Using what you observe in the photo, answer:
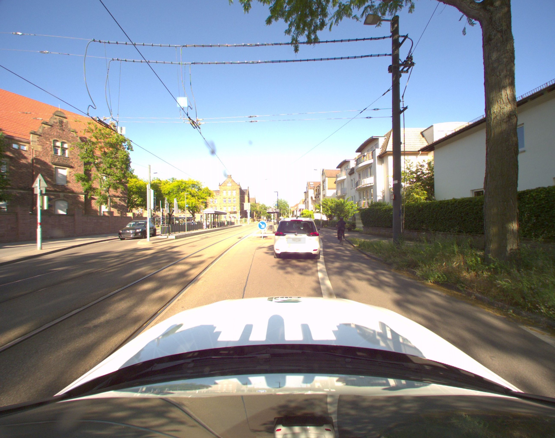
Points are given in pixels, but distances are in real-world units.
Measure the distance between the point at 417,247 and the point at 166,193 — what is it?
5622cm

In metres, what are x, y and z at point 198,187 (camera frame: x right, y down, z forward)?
(-22.98, -8.25, 57.35)

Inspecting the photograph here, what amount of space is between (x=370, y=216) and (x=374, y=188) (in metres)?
9.60

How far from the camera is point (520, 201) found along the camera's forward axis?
22.2ft

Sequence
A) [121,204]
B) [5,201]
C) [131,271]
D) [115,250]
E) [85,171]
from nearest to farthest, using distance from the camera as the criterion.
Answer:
[131,271] < [115,250] < [5,201] < [85,171] < [121,204]

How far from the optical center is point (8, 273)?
655cm

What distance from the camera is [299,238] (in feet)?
25.1

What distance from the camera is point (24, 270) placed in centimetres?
693

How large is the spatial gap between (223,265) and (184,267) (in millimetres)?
1216

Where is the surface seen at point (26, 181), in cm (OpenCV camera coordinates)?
(-3433, -480, 2800)

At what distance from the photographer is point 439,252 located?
5393mm

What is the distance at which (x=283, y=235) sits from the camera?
7.90 meters

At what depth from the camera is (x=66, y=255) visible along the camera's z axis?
9930 mm

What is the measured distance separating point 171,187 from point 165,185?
471 cm

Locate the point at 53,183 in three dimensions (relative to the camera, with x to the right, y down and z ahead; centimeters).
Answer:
(-3268, -491, 2978)

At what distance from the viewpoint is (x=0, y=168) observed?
15.3m

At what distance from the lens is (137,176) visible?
59.0m

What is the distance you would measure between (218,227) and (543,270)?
35.7 m

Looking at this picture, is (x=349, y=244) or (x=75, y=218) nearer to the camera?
(x=349, y=244)

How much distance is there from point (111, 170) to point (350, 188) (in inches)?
1427

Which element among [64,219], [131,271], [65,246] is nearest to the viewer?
[131,271]

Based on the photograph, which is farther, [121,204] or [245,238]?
[121,204]

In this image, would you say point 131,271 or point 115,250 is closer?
point 131,271
